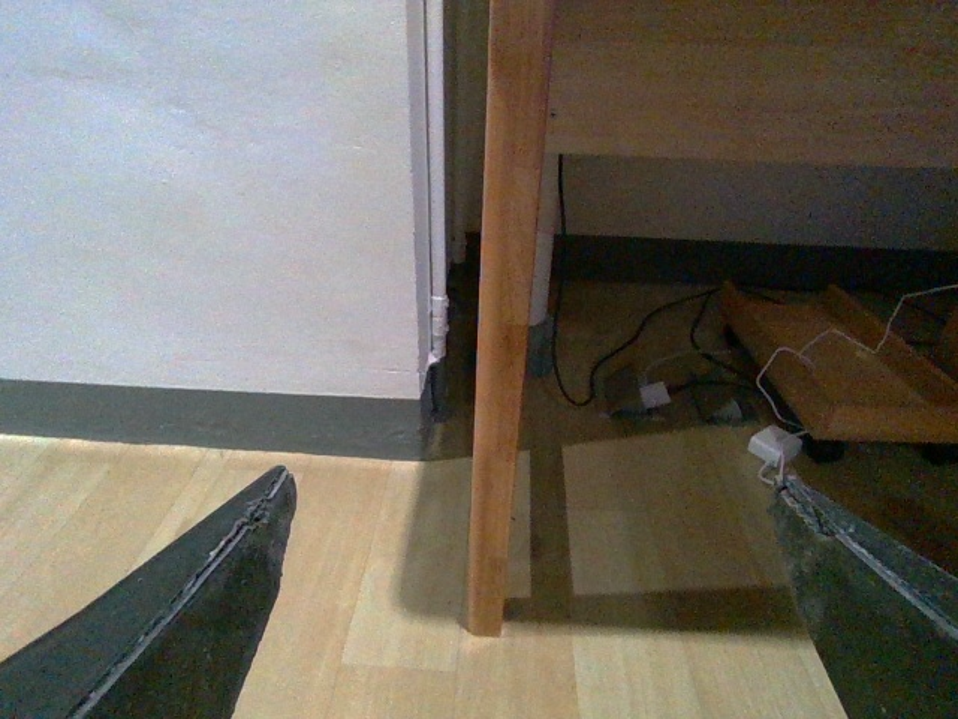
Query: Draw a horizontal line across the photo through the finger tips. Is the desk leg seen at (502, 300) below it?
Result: no
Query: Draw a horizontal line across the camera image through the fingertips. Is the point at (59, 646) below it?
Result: yes
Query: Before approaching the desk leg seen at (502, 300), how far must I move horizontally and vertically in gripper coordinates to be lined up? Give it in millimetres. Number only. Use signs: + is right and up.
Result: (9, -101)
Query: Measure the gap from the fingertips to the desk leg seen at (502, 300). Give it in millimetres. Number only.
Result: 330
